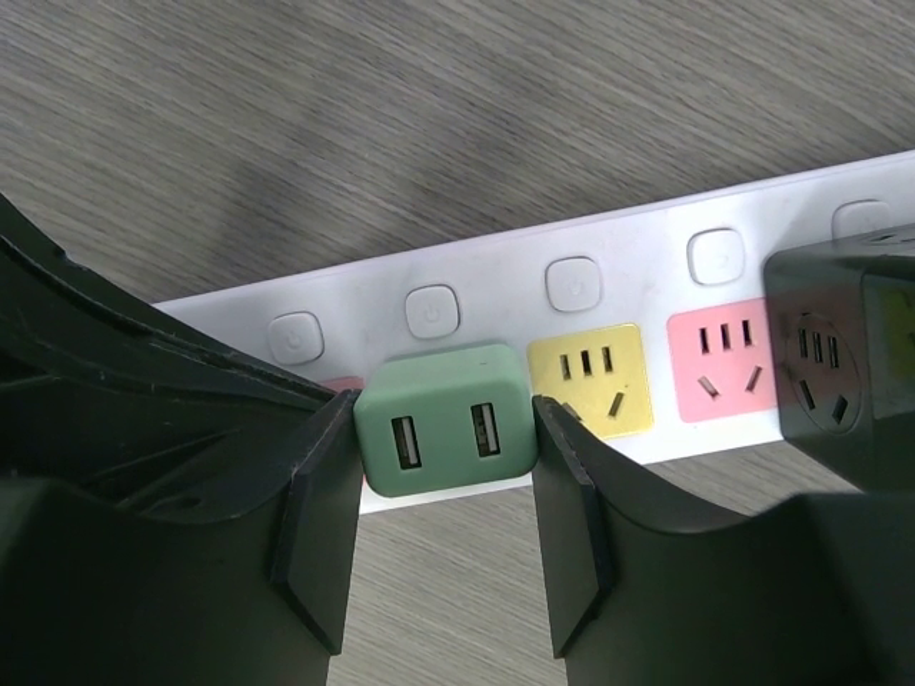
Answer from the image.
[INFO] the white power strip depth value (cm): 16.6
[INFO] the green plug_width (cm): 3.9
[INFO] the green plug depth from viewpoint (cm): 12.4
